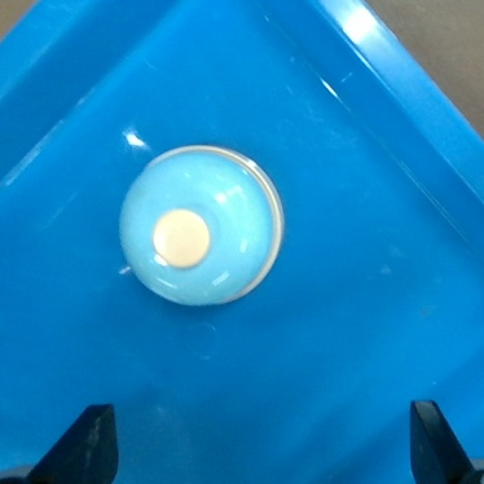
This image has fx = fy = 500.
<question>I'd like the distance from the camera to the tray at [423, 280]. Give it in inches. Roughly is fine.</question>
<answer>about 8 in</answer>
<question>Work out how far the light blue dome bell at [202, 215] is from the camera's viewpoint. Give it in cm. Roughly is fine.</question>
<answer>about 17 cm</answer>
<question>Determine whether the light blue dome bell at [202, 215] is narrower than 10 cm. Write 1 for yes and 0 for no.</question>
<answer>1</answer>
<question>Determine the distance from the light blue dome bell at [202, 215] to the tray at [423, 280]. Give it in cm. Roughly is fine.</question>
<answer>about 10 cm</answer>
